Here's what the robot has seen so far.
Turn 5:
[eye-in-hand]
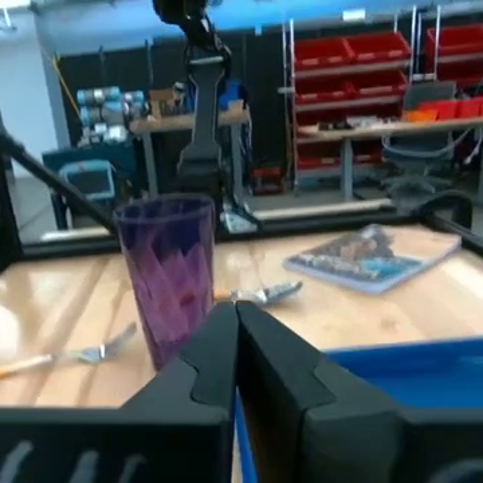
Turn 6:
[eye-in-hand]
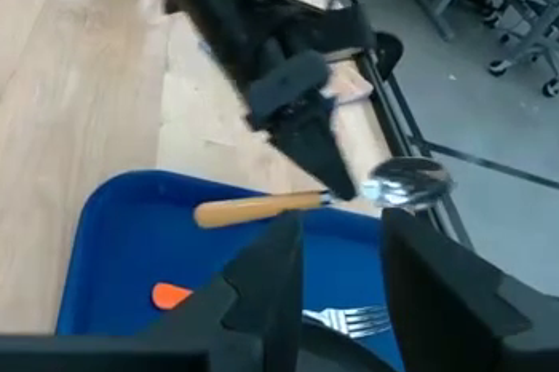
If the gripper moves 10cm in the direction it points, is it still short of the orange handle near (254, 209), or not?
Yes.
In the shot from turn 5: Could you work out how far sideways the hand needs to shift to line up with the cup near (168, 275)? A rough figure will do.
3cm to the left.
